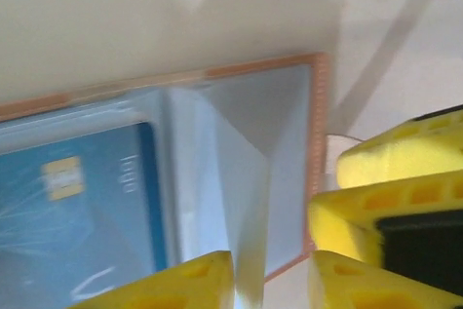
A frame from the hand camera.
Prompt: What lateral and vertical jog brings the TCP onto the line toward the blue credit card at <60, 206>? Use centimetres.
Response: About 5.6 cm to the left and 0.9 cm up.

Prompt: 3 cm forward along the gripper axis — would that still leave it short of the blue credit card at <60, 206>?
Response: No.

